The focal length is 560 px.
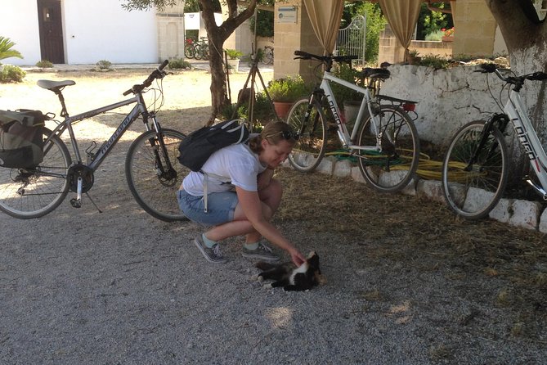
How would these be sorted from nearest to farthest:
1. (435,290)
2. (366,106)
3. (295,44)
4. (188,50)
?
1. (435,290)
2. (366,106)
3. (295,44)
4. (188,50)

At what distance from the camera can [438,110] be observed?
21.9 ft

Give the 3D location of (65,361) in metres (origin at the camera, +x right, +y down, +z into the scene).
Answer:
(-1.03, 0.88, 2.75)

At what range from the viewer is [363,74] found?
18.8 ft

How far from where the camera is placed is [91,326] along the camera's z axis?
306cm

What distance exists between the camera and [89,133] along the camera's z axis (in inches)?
342

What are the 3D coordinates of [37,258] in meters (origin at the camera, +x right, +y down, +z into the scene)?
(-1.71, 0.55, 4.03)

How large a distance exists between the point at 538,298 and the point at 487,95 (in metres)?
3.33

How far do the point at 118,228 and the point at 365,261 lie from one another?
2.06 m

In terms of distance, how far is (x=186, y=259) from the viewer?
13.0 feet

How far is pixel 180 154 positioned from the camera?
387cm

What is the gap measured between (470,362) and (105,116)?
355 inches

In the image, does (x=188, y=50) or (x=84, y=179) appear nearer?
(x=84, y=179)

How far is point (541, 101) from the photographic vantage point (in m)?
4.71

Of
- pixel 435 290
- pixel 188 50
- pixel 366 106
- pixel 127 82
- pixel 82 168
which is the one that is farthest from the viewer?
pixel 188 50

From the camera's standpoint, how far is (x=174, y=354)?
2773mm

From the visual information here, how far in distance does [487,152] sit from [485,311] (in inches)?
72.6

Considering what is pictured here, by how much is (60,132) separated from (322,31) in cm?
591

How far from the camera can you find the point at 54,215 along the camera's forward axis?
4.93 metres

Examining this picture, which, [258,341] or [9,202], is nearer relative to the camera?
[258,341]

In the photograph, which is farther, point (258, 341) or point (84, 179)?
point (84, 179)

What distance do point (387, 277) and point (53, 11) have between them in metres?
22.4

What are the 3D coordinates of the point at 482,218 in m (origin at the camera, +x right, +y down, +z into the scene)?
(1.71, 0.30, 4.55)
